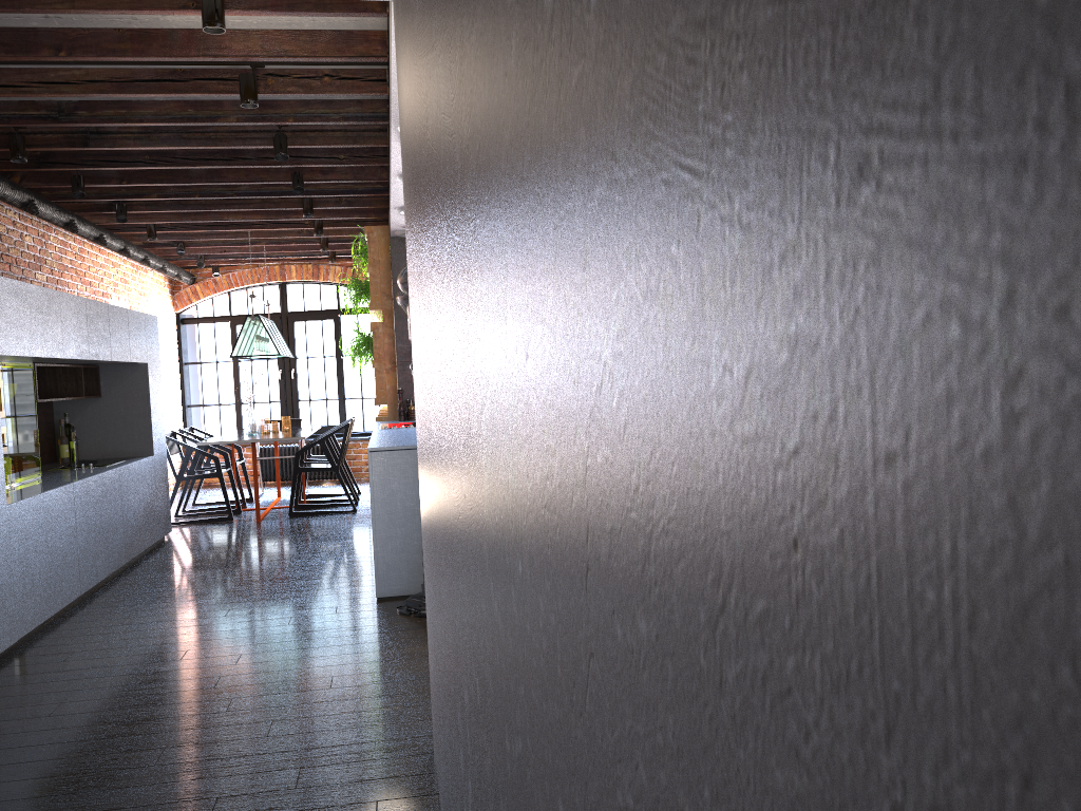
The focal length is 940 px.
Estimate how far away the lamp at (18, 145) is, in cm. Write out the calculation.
Edge pixels: (17, 131), (19, 163)
Actual size: about 18.1 cm
Size in pixels = sqrt((19 - 17)^2 + (163 - 131)^2) = 32 px
Distance = focal length * actual size / size in pixels = 940 * 18.1 / 32 = 531.7 cm
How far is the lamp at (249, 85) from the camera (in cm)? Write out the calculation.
Edge pixels: (251, 66), (253, 109)
Actual size: about 20.2 cm
Size in pixels = sqrt((253 - 251)^2 + (109 - 66)^2) = 43 px
Distance = focal length * actual size / size in pixels = 940 * 20.2 / 43 = 441.6 cm
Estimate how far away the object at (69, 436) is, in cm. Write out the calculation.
Edge pixels: (65, 412), (74, 467)
Actual size: about 41.7 cm
Size in pixels = sqrt((74 - 65)^2 + (467 - 412)^2) = 56 px
Distance = focal length * actual size / size in pixels = 940 * 41.7 / 56 = 700.0 cm
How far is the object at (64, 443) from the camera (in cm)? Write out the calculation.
Edge pixels: (65, 413), (67, 466)
Actual size: about 38.7 cm
Size in pixels = sqrt((67 - 65)^2 + (466 - 413)^2) = 53 px
Distance = focal length * actual size / size in pixels = 940 * 38.7 / 53 = 686.4 cm
